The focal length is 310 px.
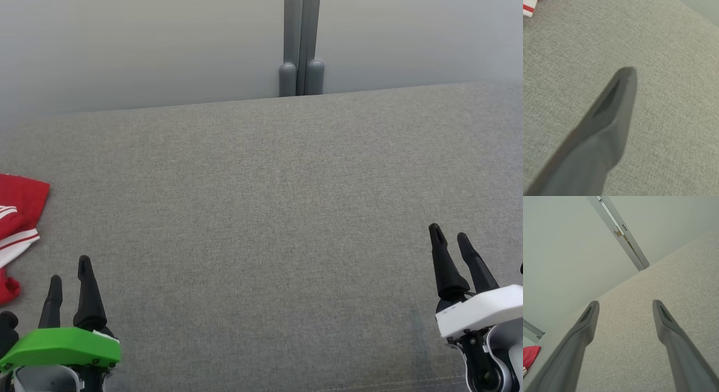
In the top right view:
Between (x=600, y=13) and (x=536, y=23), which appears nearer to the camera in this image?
(x=536, y=23)

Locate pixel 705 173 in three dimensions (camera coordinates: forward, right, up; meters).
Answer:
(0.261, 0.073, -0.066)

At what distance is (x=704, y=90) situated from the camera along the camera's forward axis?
32.7 cm

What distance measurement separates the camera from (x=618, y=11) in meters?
0.349

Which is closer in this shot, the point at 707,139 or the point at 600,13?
the point at 707,139

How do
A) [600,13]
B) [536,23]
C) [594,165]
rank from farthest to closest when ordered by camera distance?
[600,13], [536,23], [594,165]

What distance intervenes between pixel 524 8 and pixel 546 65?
0.051 m

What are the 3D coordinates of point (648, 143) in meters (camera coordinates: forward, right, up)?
(0.255, 0.023, -0.037)

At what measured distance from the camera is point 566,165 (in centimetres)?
7.4

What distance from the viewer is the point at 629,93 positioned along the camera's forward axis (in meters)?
0.098

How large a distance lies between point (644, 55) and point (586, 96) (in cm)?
9.1

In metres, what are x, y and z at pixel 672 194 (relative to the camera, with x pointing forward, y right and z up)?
(0.239, 0.039, -0.074)

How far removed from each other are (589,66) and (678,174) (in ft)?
0.395

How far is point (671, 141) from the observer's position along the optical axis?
0.871ft

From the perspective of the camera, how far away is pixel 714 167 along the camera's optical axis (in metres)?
0.269

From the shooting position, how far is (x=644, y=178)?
0.780ft

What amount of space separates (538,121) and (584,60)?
0.244 feet

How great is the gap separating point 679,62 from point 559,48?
0.133 m

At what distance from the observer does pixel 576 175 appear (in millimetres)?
73

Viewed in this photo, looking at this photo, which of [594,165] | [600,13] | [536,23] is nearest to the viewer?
[594,165]

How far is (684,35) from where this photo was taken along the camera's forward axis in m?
0.383

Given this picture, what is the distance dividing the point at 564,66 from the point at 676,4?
246mm

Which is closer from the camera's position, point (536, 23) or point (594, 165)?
point (594, 165)
